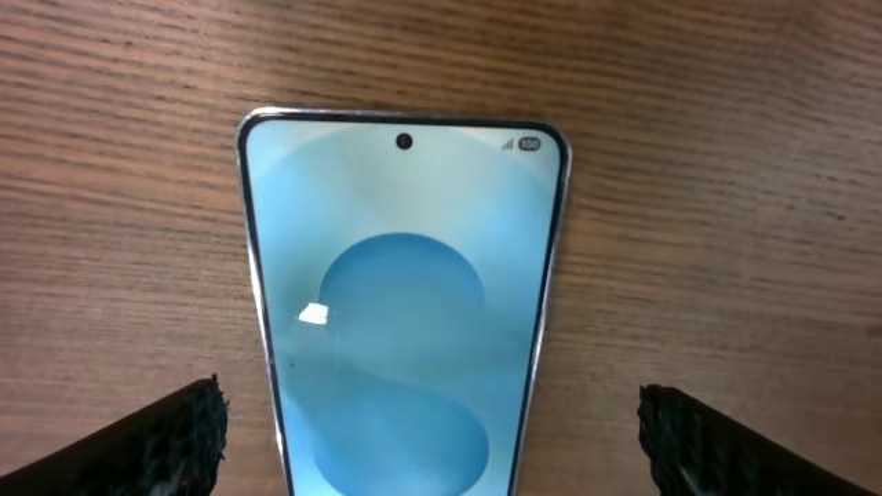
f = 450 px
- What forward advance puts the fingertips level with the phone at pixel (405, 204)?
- 23 mm
